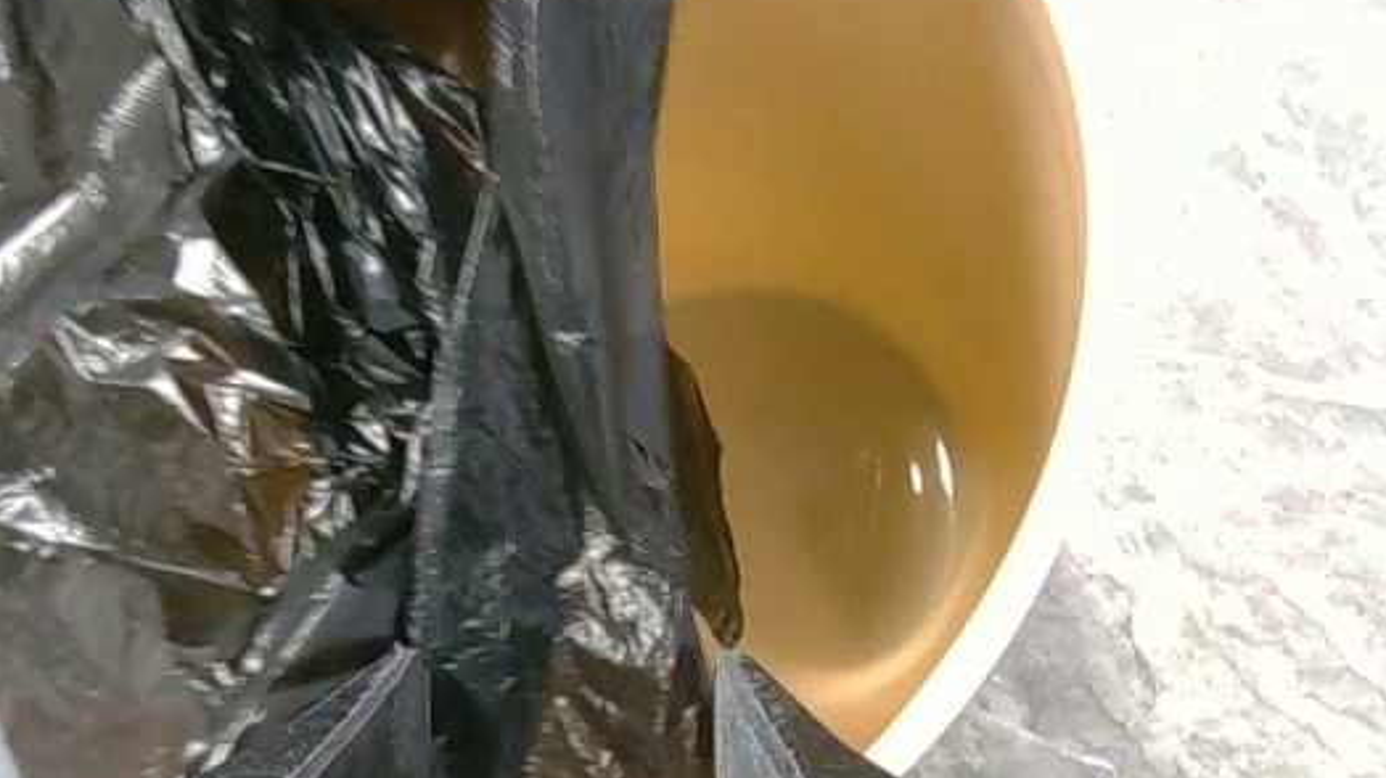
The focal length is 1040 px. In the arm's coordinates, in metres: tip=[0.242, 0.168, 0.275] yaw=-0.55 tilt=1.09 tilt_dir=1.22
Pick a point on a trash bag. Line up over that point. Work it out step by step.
Trash bag: at (310, 379)
Spot straight below the gripper: (567, 676)
Offset right in the picture ≈ -0.040 m
Offset up in the picture ≈ 0.047 m
Picture right, in the arm's axes = (cos(yaw), sin(yaw)) = (cos(-0.55), sin(-0.55)) = (0.853, -0.523)
Picture up, in the arm's axes = (-sin(yaw), cos(yaw)) = (0.523, 0.853)
Move = offset right · picture right + offset up · picture up = -0.040 · (0.853, -0.523) + 0.047 · (0.523, 0.853) = (-0.010, 0.061) m
Target = tip + move = (0.242, 0.168) + (-0.010, 0.061) = (0.232, 0.229) m
Length of the move = √((-0.010)² + 0.061²) = 0.062 m
Lined up before moving (within 0.02 m)? 0.062 ≥ 0.02, so no
